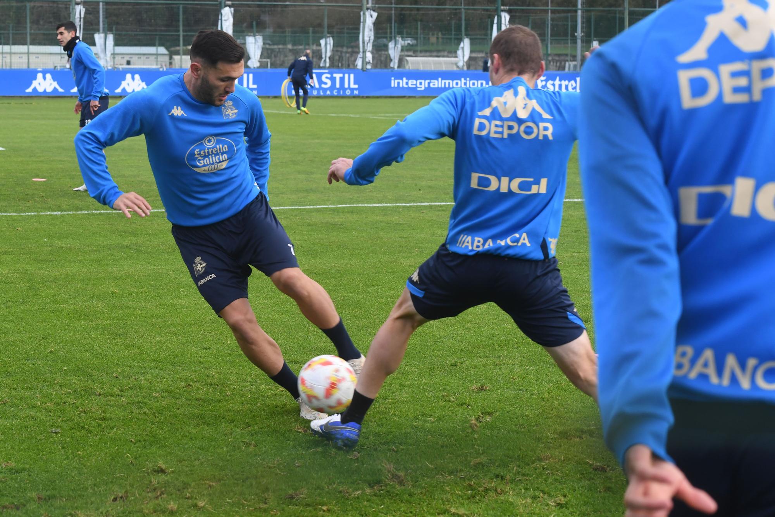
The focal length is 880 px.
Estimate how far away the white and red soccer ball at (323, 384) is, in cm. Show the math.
Edge pixels: (330, 354), (330, 414)
Actual size ≈ 29.4 cm
Size in pixels = 414 - 354 = 60 px
Depth = focal length * actual size / size in pixels = 880 * 29.4 / 60 = 431.2 cm
